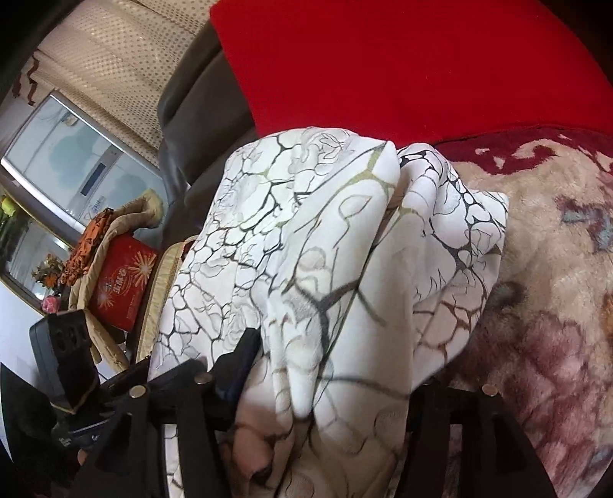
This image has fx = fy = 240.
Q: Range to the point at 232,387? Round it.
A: 7 cm
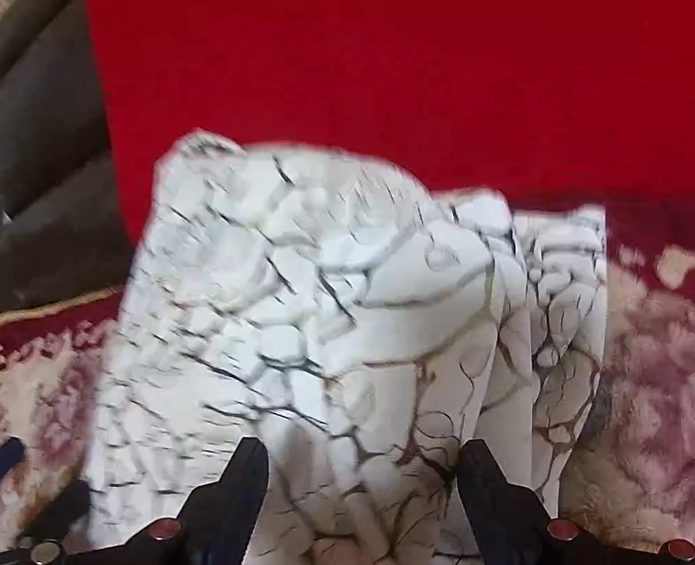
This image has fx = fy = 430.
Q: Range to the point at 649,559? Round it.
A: 6 cm
